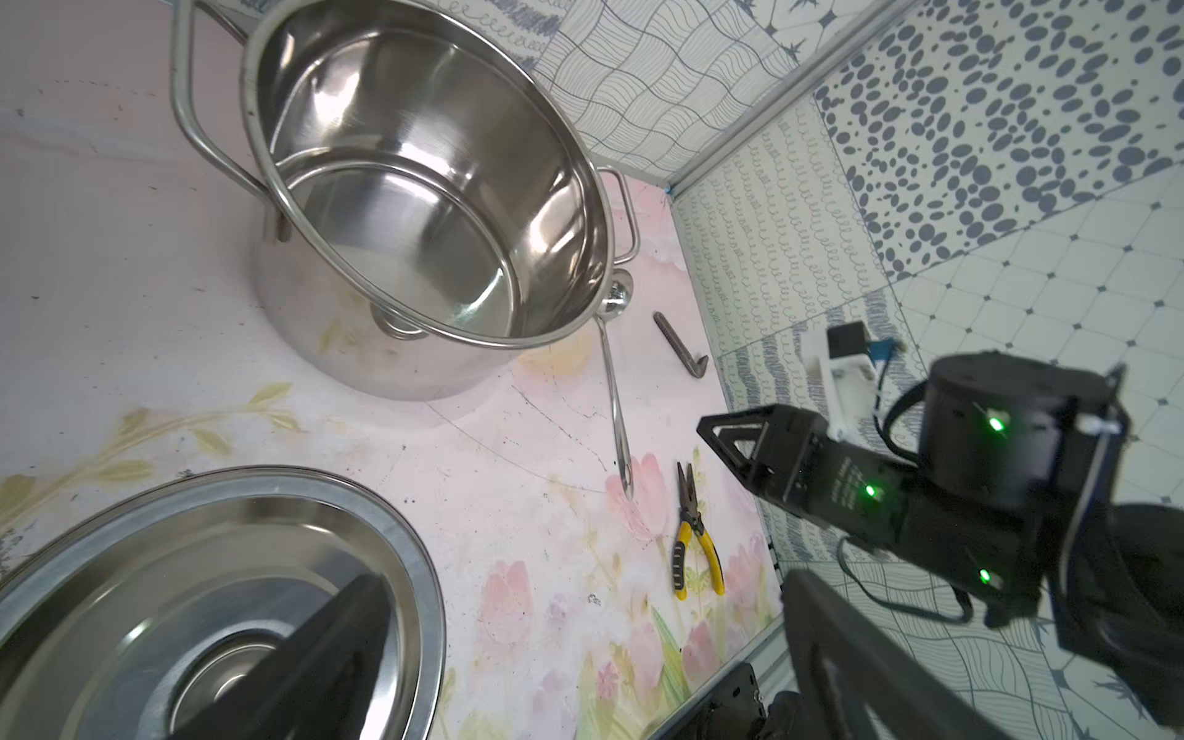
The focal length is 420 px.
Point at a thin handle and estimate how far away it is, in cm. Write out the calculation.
Location: (614, 396)
Edge pixels: (602, 318), (630, 499)
Size in the image = √((630 - 602)² + (499 - 318)²) = 183 px
Physical size ≈ 22.8 cm
Distance from the camera = focal length × physical size / size in the image = 420 × 22.8 / 183 = 52.3 cm
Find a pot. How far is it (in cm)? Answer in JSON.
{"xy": [441, 263], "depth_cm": 45.2}
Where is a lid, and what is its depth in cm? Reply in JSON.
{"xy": [150, 607], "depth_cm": 24.5}
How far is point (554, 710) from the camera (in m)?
0.382
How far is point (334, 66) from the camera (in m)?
0.311
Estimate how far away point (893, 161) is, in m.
0.592
